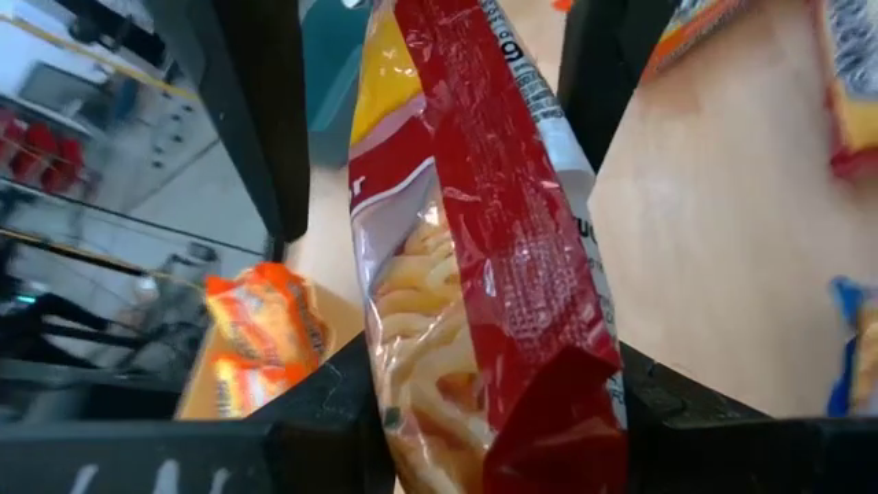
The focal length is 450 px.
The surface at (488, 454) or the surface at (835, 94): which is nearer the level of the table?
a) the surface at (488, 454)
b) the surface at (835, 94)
b) the surface at (835, 94)
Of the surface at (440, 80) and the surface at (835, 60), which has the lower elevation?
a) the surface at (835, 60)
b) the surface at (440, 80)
a) the surface at (835, 60)
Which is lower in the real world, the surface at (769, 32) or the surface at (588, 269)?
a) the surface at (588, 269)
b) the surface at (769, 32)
b) the surface at (769, 32)
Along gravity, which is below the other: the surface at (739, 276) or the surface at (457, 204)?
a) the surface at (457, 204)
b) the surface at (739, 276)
b) the surface at (739, 276)
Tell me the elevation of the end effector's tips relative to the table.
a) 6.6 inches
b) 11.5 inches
a) 6.6 inches
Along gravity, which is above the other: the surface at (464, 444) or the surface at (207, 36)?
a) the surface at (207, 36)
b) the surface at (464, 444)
a) the surface at (207, 36)
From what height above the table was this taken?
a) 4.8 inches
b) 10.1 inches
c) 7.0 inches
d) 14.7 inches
b) 10.1 inches
